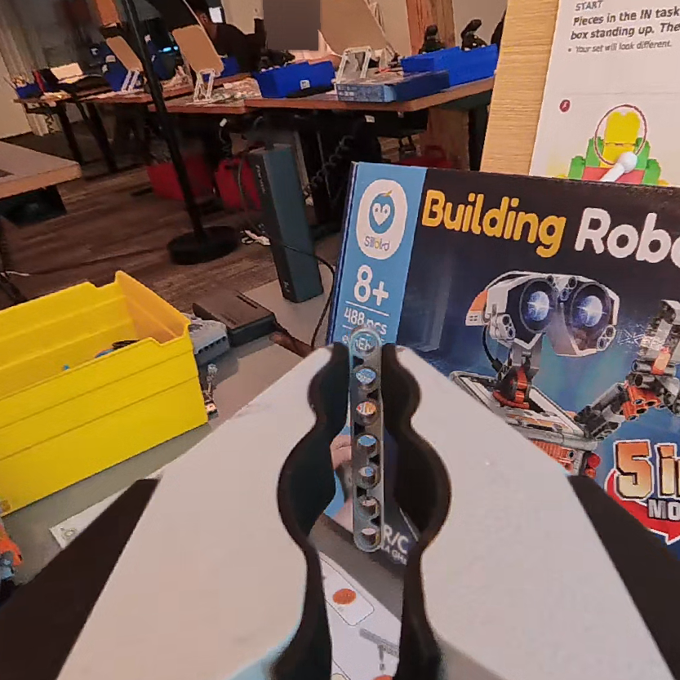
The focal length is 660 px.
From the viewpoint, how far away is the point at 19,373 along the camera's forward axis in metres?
0.695

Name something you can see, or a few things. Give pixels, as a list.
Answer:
- yellow bin (16, 384)

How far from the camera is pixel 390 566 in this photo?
40.4 cm

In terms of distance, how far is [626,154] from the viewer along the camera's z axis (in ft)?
1.129

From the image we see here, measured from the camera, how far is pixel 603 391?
272mm

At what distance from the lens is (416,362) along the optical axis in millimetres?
123
